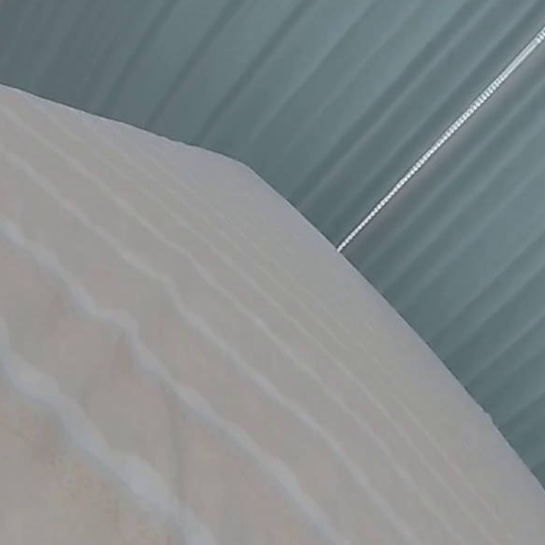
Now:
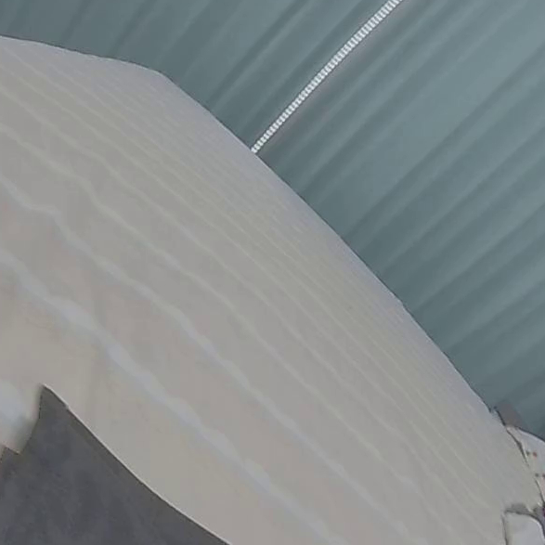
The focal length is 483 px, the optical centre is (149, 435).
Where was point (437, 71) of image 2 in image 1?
[529, 169]
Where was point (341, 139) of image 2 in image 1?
[428, 240]
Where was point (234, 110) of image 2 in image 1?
[320, 208]
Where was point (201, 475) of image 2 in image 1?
out of view
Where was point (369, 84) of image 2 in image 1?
[459, 183]
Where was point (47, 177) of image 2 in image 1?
[122, 273]
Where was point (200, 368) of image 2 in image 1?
out of view
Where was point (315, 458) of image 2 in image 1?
out of view
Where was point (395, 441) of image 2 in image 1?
out of view
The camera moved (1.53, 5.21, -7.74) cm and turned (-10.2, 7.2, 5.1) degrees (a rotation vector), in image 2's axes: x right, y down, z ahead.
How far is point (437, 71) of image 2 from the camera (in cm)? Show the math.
Match in image 1: (529, 169)
Lens distortion: too large to triangulate
Estimated depth ≈ 106.4 cm
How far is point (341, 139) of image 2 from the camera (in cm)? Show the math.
Match in image 1: (428, 240)
Lens distortion: too large to triangulate
Estimated depth ≈ 127.5 cm
